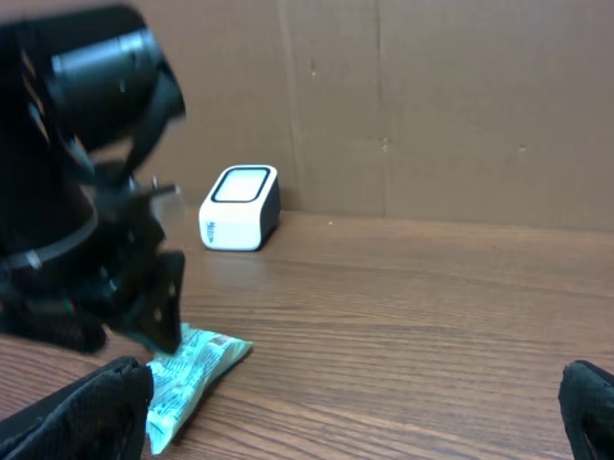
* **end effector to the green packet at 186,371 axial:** 18 cm
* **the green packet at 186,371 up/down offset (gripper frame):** 17 cm down
